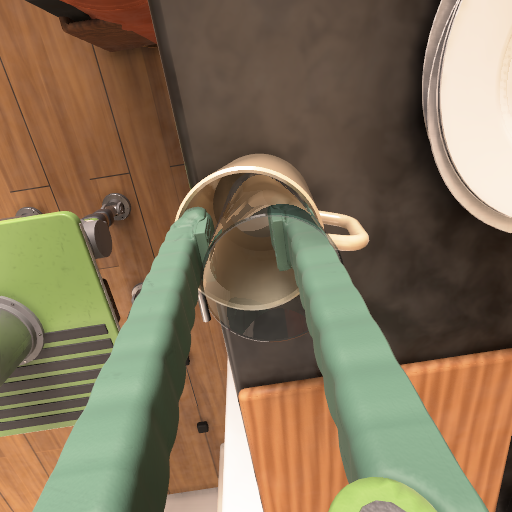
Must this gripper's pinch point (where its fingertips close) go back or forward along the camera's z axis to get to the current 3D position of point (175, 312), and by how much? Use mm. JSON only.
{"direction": "back", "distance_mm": 102}

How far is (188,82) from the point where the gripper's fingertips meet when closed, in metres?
0.15

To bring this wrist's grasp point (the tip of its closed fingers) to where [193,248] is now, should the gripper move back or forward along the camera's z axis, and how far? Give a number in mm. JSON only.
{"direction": "back", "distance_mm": 41}

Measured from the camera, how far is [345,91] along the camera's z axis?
0.979ft

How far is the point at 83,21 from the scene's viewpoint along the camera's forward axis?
2.503 ft

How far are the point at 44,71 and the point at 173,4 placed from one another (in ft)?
3.42

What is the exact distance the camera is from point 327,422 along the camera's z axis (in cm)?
43.0

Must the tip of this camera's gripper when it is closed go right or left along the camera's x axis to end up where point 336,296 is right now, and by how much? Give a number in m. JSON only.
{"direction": "right", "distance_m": 0.036}

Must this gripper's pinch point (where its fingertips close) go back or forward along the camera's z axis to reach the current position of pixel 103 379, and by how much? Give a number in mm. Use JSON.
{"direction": "back", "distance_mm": 136}

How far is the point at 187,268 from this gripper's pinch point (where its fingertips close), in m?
0.07

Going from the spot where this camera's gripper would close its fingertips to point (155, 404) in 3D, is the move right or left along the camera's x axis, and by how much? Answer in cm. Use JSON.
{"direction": "left", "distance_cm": 1.8}

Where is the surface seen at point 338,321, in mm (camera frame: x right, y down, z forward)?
(25, 20, 106)

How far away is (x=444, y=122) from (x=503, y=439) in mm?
434

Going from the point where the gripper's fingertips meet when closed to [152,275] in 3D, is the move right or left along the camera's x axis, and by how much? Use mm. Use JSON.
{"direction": "left", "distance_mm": 38}

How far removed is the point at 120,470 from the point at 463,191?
33.1 cm

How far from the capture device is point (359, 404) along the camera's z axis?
0.08m

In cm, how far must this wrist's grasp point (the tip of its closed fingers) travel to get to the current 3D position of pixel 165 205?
106.3

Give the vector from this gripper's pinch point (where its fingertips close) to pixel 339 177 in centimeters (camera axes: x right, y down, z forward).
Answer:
(8.8, -5.8, 9.5)

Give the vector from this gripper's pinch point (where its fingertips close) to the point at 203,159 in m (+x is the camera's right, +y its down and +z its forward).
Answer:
(-0.039, -0.072, 0.082)

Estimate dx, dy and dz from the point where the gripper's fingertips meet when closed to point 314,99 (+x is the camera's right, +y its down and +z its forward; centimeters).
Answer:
(6.0, -12.0, 6.7)
